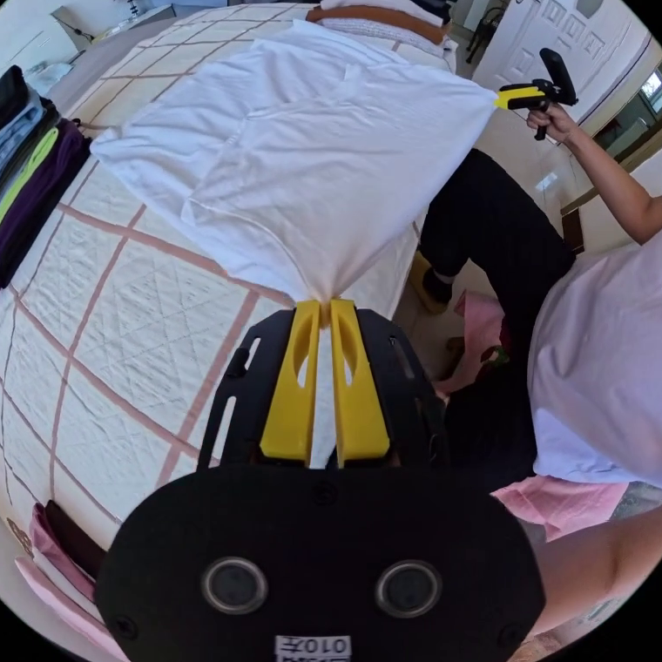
Is the point at column 134, row 347 less than 0.38 m out from the lens? (yes/no)
Yes.
Is the point at column 470, row 195 less than 0.18 m out from the lens? (yes/no)
No.
Is the point at column 468, row 300 less than 1 m out from the lens? (yes/no)
Yes.
Is the point at column 381, row 476 less than 0.02 m out from the lens? (yes/no)
No.
Is the point at column 458, row 206 less than 0.19 m out from the lens? (yes/no)
No.
Is the point at column 239, row 322 less than 0.09 m out from the lens? (yes/no)
No.
Camera distance of the point at column 449, row 274?
0.649 m.
